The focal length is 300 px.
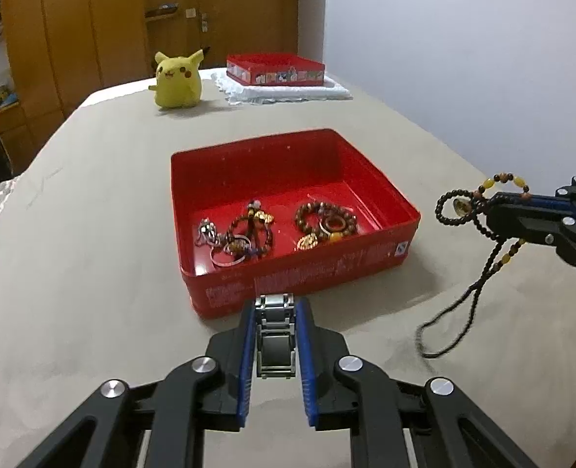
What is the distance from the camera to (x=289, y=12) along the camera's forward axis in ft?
7.391

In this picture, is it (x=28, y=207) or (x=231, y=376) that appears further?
(x=28, y=207)

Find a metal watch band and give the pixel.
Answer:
(274, 328)

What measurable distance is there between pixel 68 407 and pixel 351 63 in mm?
2170

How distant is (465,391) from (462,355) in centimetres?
4.0

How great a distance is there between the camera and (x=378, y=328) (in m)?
0.276

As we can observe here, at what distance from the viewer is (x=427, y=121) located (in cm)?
130.0

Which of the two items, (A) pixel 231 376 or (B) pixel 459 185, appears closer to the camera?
(A) pixel 231 376

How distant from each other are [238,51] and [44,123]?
5.989 feet

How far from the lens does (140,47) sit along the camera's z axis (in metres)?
1.597

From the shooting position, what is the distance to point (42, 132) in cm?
165.9

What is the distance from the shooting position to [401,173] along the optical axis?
493 mm

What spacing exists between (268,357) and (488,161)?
127.5cm

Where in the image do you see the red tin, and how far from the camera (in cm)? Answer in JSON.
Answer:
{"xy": [383, 191], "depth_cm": 36.9}

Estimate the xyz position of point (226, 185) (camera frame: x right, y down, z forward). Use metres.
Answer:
(-0.092, -0.073, 0.440)

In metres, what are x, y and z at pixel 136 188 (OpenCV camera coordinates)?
(-0.243, -0.074, 0.436)

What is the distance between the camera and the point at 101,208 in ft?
1.306

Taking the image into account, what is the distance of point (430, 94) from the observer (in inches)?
48.08

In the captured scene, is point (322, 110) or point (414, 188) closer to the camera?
point (414, 188)
